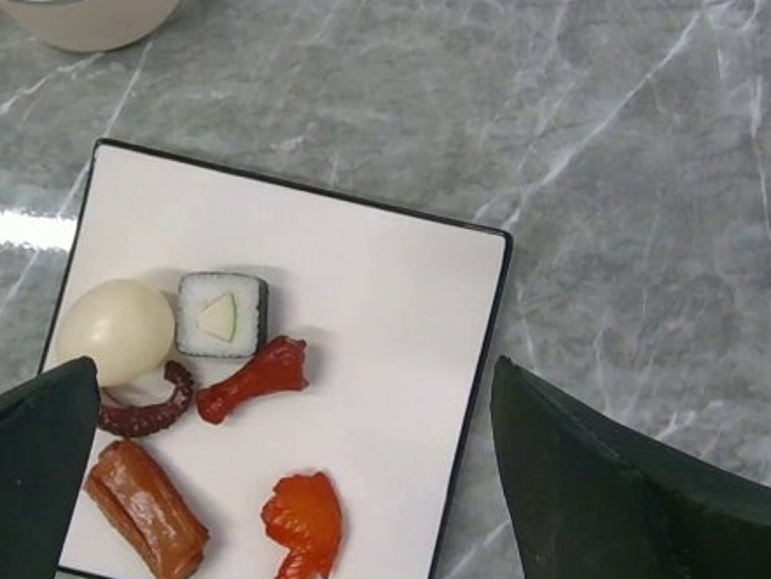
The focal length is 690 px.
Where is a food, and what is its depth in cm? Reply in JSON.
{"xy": [147, 515], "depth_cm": 33.0}
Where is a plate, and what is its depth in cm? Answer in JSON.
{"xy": [476, 331], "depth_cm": 33.8}
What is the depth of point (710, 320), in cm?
34.9
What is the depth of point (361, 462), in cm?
34.1
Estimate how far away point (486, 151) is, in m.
0.36
